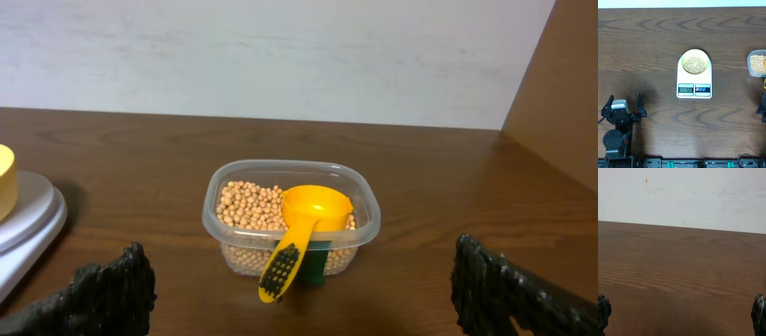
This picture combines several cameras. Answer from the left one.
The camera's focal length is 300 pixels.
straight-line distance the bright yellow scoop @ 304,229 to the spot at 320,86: 41.3 cm
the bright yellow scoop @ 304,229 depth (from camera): 24.4 cm
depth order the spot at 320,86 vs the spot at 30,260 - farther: The spot at 320,86
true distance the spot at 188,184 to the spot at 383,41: 43.6 cm
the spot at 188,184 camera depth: 40.5 cm
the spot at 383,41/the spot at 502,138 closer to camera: The spot at 383,41
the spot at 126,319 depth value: 8.5 cm
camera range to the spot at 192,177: 41.9 cm
